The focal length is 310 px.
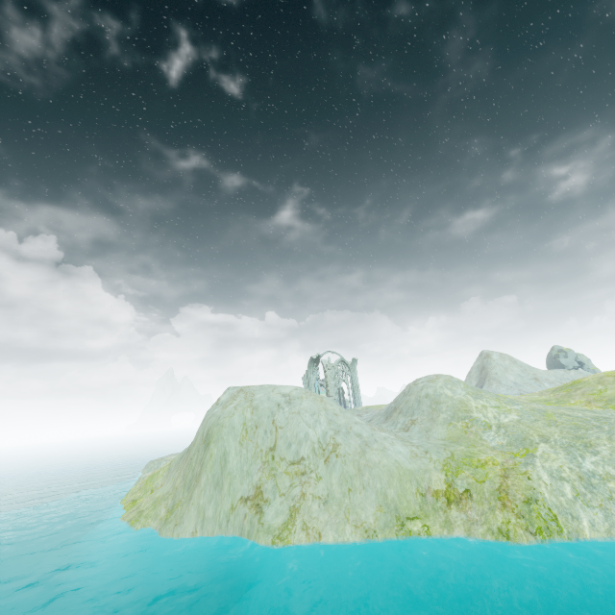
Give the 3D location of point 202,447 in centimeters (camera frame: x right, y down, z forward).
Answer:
(-749, 995, 2189)

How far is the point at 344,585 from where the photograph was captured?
13.2 metres

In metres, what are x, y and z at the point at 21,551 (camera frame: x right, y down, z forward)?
(-23.62, 20.13, 25.41)

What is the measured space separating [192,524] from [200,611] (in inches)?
171

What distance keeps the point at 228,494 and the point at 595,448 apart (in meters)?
20.5

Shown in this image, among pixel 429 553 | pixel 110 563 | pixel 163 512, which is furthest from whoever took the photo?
pixel 163 512

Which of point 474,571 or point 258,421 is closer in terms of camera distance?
point 474,571

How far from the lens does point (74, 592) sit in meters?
17.3

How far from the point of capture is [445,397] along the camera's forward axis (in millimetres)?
24000

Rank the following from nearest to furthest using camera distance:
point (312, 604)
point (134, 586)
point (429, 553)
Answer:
point (312, 604), point (429, 553), point (134, 586)

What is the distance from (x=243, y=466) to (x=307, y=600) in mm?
8184

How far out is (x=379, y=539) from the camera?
15.1 metres

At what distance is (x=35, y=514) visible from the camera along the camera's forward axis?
37.2 m

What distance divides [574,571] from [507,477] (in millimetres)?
4072

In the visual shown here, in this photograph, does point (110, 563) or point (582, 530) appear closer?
point (582, 530)

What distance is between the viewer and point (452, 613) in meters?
11.9

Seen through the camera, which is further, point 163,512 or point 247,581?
point 163,512

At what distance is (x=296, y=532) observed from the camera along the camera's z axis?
1608cm

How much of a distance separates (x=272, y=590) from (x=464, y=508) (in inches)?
391

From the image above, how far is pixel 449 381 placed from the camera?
25359 millimetres

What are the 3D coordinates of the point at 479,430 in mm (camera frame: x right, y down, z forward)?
(11298, 8025, 20141)

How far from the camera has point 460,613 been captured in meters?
11.9

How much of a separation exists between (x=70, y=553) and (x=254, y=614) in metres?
18.5
